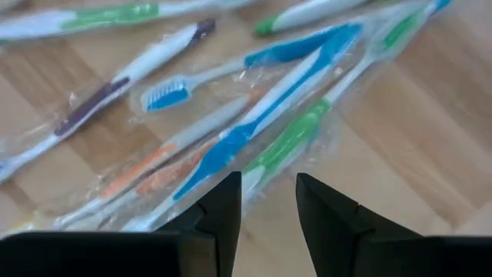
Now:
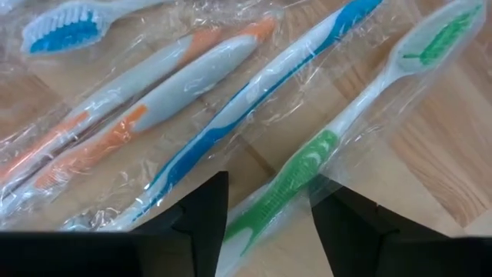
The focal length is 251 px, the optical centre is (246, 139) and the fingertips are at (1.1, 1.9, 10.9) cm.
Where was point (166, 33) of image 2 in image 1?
[232, 92]
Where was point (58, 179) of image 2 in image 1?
[154, 188]
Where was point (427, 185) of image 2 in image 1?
[419, 194]
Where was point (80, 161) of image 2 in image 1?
[172, 175]
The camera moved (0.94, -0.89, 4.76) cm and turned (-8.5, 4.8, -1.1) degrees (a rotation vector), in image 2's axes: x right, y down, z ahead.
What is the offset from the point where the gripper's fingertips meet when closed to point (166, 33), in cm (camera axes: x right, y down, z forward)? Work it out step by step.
Same point in image 1: (232, 92)
Lens distortion: small
Without the rotation = (232, 92) rotated by (8.5, -4.8, 1.1) degrees = (211, 51)
Shift in x = 211 - 166 = 45 px
Pixels from centre = 211 - 246 = -35 px
Depth = (focal length * move right - pixels from centre * move ahead) / shift = (251 * 0.94 - (-35) * 4.76) / 45 = (235.94 - (-166.6)) / 45 = 402.54 / 45 = 8.9 cm
Right of the camera = (x - centre x) * depth / focal length = (166 - 246) * 8.9 / 251 = -2.8 cm
Down from the camera = (y - centre y) * depth / focal length = (33 - 139) * 8.9 / 251 = -3.8 cm
Offset = (right, down, depth) - fingertips = (-2.8, -3.8, 8.9) - (1.1, 1.9, 10.9) = (-3.9, -5.7, -2.0) cm
Would closing now pinch that exact spot? no
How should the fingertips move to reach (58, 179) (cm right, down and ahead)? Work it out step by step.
Same point in image 1: (154, 188)
Lens distortion: small
Without the rotation = (154, 188) rotated by (8.5, -4.8, 1.1) degrees = (131, 149)
Shift in x = 131 - 58 = 73 px
Pixels from centre = 131 - 246 = -115 px
Depth = (focal length * move right - pixels from centre * move ahead) / shift = (251 * 0.94 - (-115) * 4.76) / 73 = (235.94 - (-547.4)) / 73 = 783.34 / 73 = 10.7 cm
Right of the camera = (x - centre x) * depth / focal length = (58 - 246) * 10.7 / 251 = -8.0 cm
Down from the camera = (y - centre y) * depth / focal length = (179 - 139) * 10.7 / 251 = 1.7 cm
Offset = (right, down, depth) - fingertips = (-8.0, 1.7, 10.7) - (1.1, 1.9, 10.9) = (-9.1, -0.2, -0.2) cm
Would closing now pinch that exact spot? no
